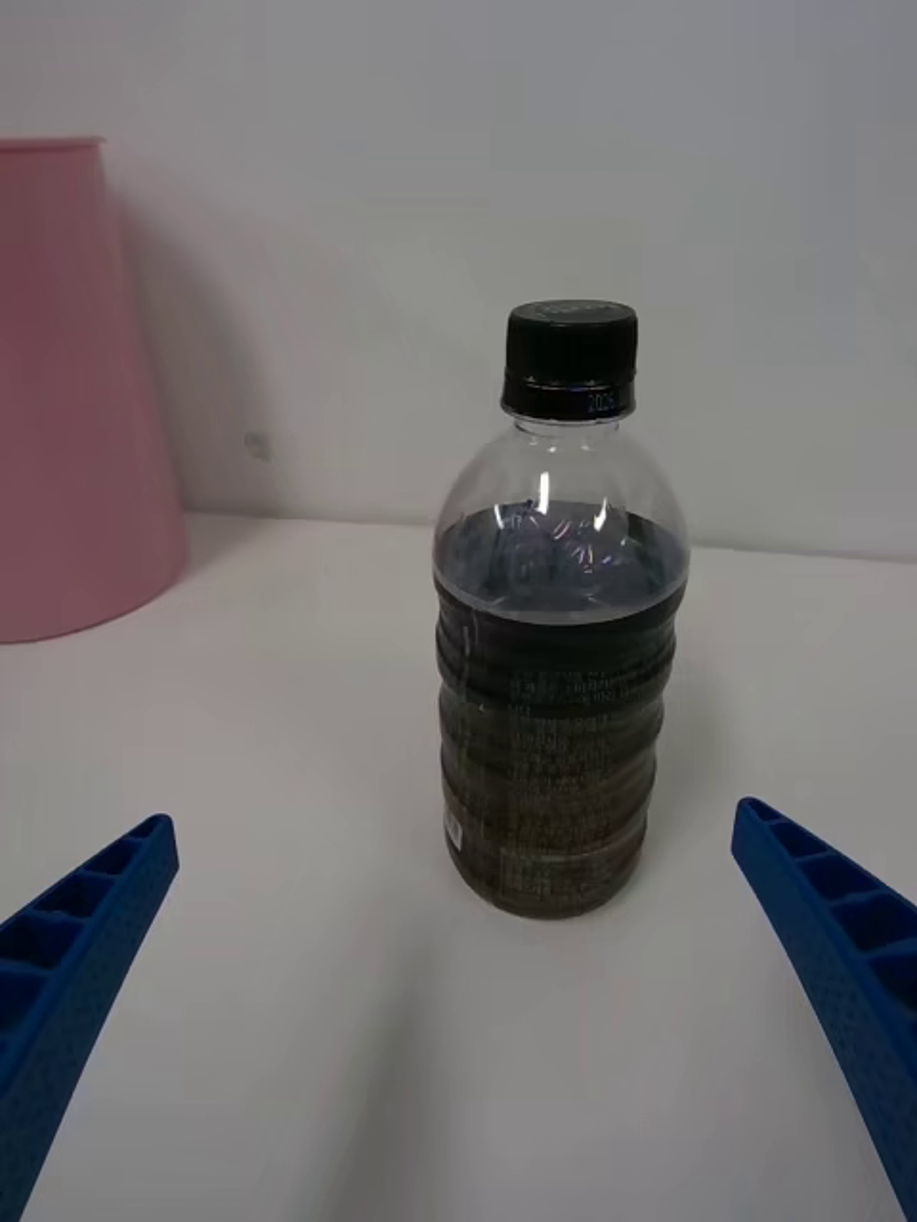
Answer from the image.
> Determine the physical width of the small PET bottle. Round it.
6 centimetres.
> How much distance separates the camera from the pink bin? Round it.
35 centimetres.
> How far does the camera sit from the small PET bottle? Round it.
18 centimetres.
